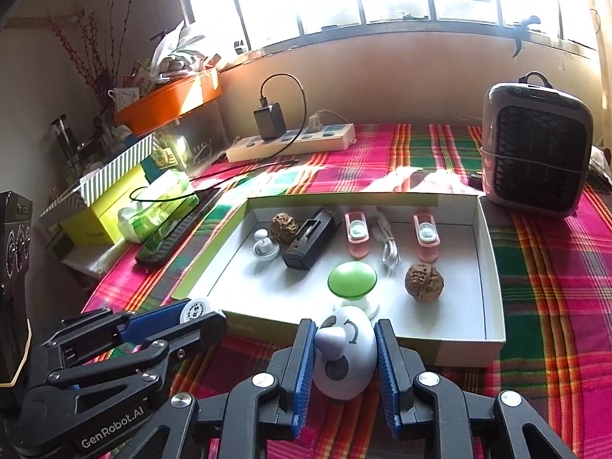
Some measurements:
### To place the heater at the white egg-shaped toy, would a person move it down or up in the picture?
down

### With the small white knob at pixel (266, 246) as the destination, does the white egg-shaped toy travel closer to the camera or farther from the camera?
farther

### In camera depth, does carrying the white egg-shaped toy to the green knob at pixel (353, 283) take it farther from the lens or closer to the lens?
farther

